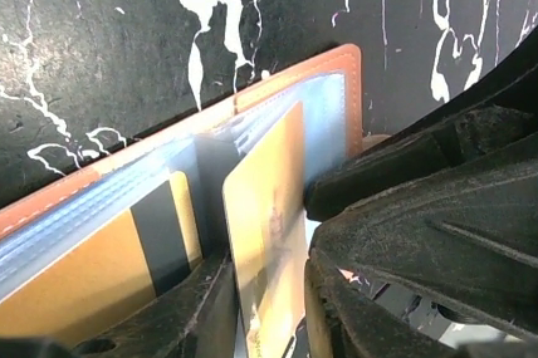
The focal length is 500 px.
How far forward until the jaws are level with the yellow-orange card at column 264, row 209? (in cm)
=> about 0.6 cm
